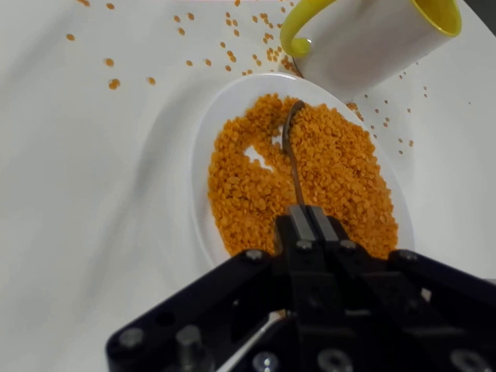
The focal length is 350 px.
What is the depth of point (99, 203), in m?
0.170
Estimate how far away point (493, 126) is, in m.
0.491
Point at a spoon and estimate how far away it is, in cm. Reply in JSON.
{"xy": [290, 154], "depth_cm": 23.6}
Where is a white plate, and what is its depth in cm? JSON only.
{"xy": [204, 181], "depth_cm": 19.4}
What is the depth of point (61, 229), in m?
0.158
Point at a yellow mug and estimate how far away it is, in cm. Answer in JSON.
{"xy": [365, 47], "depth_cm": 25.0}
